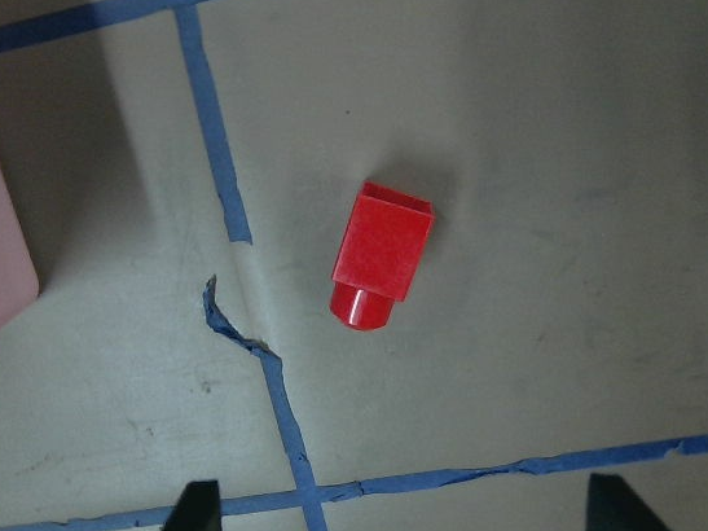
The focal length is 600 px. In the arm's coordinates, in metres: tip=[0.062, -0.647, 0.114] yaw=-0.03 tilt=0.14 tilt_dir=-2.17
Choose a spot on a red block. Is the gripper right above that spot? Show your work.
Red block: pixel (388, 224)
Going straight down, the gripper lands at: (401, 339)
Gap right in the image ~ -0.004 m
Gap up in the image ~ 0.059 m
Image right, in the arm's axes = (cos(yaw), sin(yaw)) = (cos(-0.03), sin(-0.03)) = (1.000, -0.030)
Image up, in the arm's axes = (-sin(yaw), cos(yaw)) = (0.030, 1.000)
Move = gap right * image right + gap up * image up = -0.004 * (1.000, -0.030) + 0.059 * (0.030, 1.000) = (-0.002, 0.059) m
Goal = tip + move = (0.062, -0.647) + (-0.002, 0.059) = (0.060, -0.588) m
Distance to move = sqrt((-0.002)**2 + 0.059**2) = 0.059 m
Lined up (within 0.02 m)? 0.059 >= 0.02, so no
